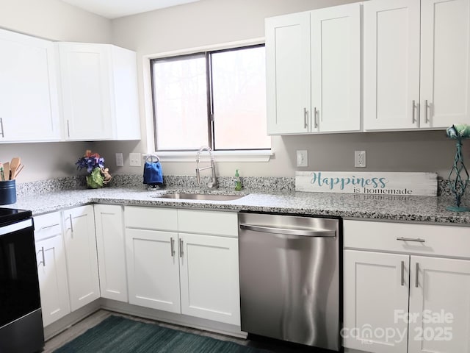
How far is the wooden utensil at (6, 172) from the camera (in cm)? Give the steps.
Edge pixels: (5, 162), (6, 180)
Actual size ≈ 12.3 cm
Apparent size = √((6 − 5)² + (180 − 162)²) = 18 px
Focal length ≈ 370 px
Distance = focal length × actual size ÷ apparent size = 370 × 12.3 ÷ 18 = 252.8 cm
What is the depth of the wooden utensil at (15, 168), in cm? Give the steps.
Edge pixels: (15, 157), (14, 179)
Actual size ≈ 14.8 cm
Apparent size = √((15 − 14)² + (179 − 157)²) = 22 px
Distance = focal length × actual size ÷ apparent size = 370 × 14.8 ÷ 22 = 248.9 cm
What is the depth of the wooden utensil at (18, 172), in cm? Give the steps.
Edge pixels: (23, 164), (13, 178)
Actual size ≈ 12.8 cm
Apparent size = √((23 − 13)² + (178 − 164)²) = 17 px
Distance = focal length × actual size ÷ apparent size = 370 × 12.8 ÷ 17 = 278.6 cm
